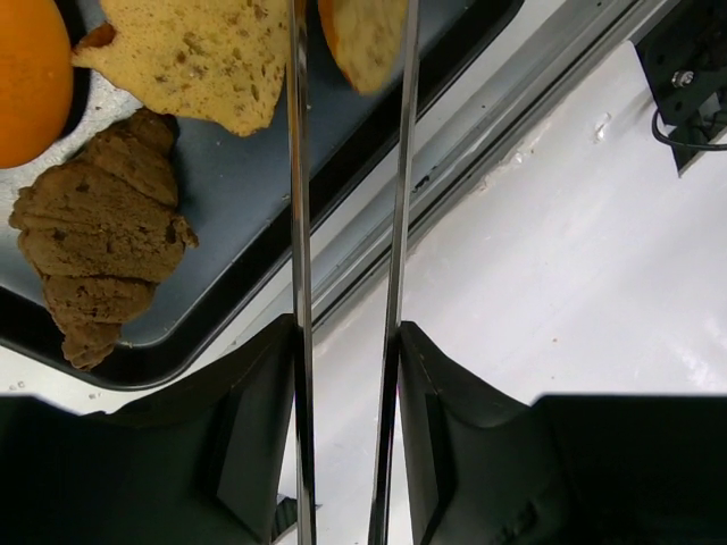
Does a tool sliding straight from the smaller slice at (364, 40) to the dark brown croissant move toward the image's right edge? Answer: no
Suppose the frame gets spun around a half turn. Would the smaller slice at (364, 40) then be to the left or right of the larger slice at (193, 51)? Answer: left
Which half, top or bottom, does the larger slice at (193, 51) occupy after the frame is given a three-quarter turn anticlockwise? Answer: top
